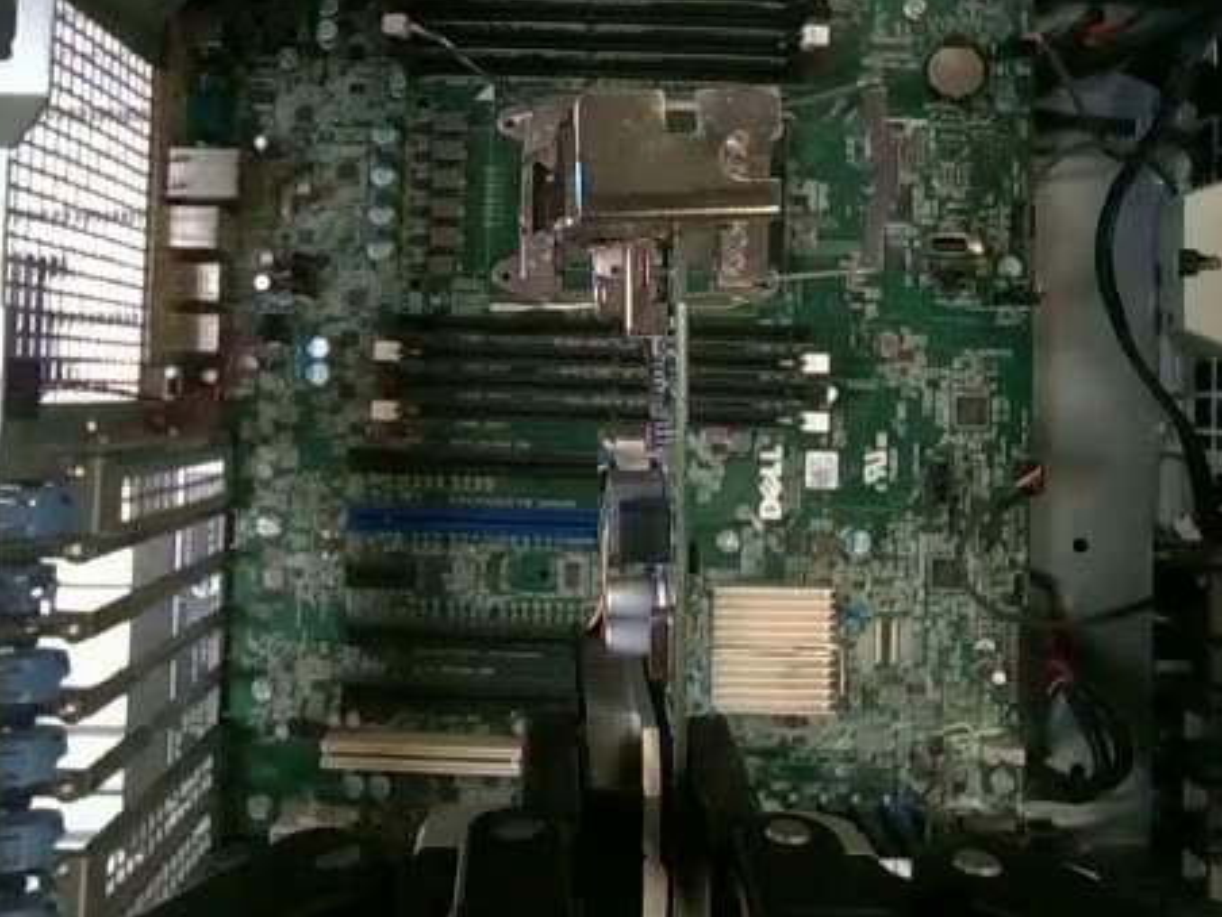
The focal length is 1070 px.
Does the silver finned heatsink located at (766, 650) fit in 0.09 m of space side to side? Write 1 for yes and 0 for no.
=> 1
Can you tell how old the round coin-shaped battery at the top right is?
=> No, its age can't be seen.
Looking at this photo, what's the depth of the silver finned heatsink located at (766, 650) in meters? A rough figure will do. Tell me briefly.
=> Approximately 0.38 m.
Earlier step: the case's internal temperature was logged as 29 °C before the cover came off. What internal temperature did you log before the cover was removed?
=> 29 °C
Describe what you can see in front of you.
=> I'm looking into an open computer case with a green circuit board full of slots, chips and connectors. Black gripper parts reach in from the bottom, with a narrow assembly extending up the middle of the view. There are metal grilles and blue clips on the left, and cables along the right side.
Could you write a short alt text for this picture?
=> A robot gripper reaches over a green circuit board inside an open computer case.
